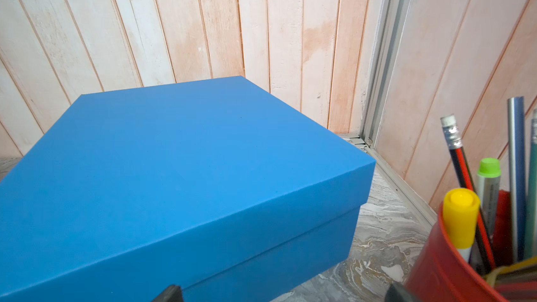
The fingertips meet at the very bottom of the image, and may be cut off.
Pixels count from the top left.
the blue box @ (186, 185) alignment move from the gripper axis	2.6 inches to the left, 0.7 inches up.
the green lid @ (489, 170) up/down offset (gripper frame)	1.3 inches up.
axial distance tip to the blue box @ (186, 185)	2.4 inches.
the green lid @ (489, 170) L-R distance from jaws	4.8 inches to the right.
